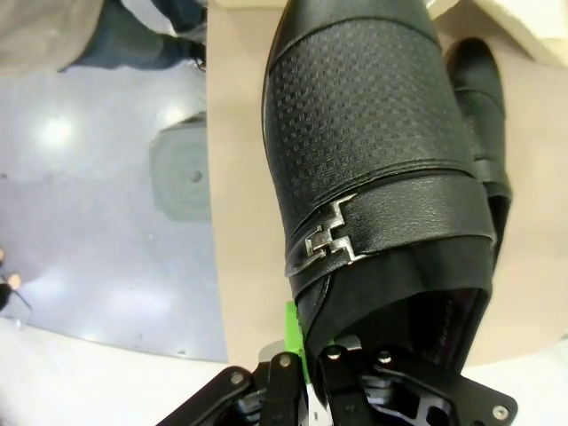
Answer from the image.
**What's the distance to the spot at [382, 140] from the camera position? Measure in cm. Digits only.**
10.0

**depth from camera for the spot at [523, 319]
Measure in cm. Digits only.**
40.3

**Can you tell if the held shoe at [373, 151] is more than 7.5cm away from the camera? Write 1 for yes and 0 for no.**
1

